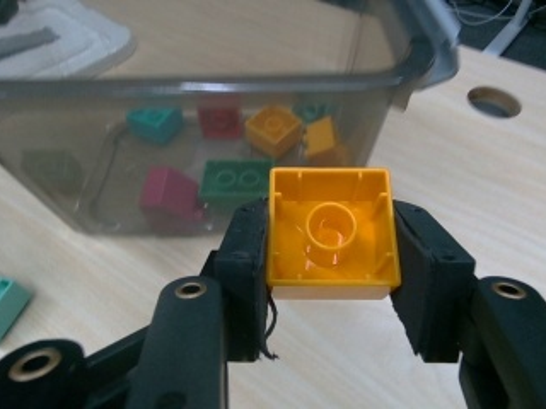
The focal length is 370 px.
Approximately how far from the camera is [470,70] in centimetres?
37.4

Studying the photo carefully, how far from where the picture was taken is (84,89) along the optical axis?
0.472ft

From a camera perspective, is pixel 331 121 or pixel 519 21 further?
pixel 519 21

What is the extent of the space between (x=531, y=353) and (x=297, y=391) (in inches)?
6.50

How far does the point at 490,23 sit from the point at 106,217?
6.732ft

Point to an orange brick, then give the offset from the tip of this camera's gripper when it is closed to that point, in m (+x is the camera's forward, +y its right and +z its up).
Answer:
(331,229), offset (-0.008, 0.001, -0.001)

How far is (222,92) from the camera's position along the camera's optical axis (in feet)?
0.471

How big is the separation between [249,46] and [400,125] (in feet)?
0.474

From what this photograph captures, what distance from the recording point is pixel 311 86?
5.60 inches

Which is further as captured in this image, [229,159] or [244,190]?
[244,190]

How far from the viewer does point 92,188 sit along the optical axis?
0.208 metres

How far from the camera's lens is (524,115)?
32.9 centimetres

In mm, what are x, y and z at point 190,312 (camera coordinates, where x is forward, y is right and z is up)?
(64, -14, -18)

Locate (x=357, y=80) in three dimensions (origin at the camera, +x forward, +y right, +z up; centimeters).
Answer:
(14.3, 3.3, 4.8)

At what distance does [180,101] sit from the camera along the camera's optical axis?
0.145 meters

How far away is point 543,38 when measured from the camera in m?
1.609

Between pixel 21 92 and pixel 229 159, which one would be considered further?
pixel 229 159

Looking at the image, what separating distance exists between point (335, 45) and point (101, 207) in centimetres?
20.1

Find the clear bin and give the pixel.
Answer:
[191, 94]
